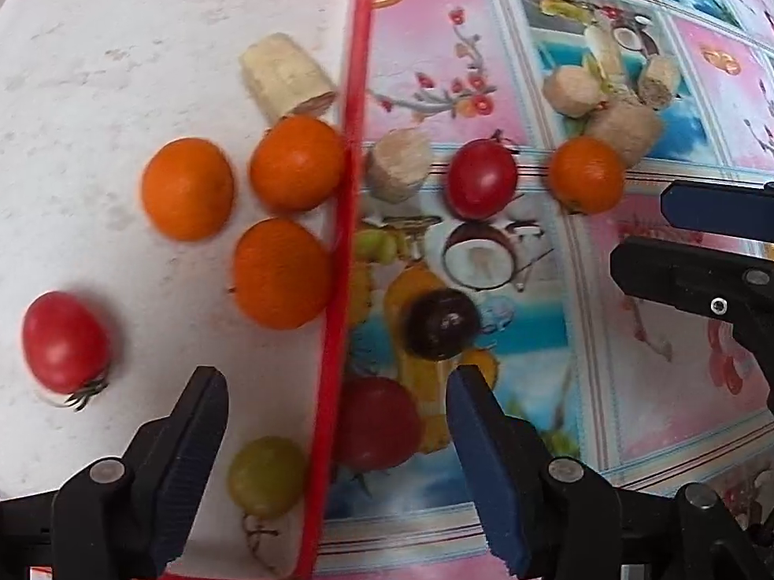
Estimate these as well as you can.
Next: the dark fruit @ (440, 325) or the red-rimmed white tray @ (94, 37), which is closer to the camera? the dark fruit
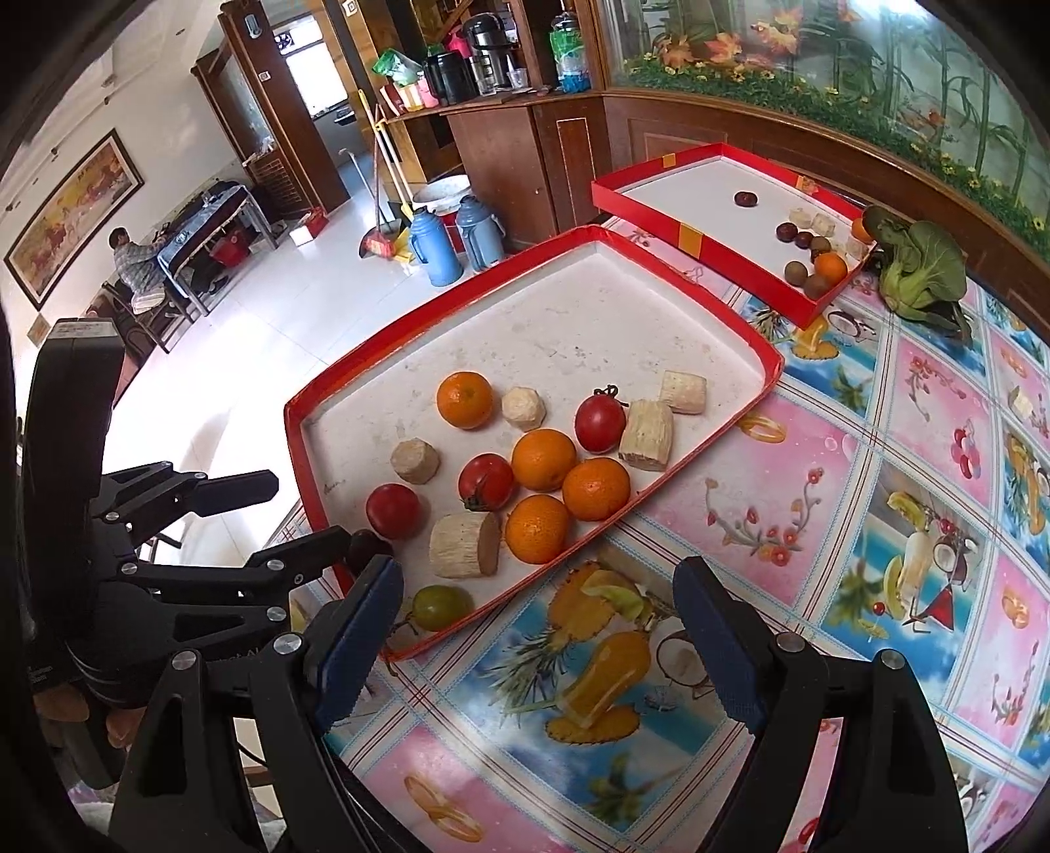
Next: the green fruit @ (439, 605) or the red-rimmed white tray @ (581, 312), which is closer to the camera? the green fruit
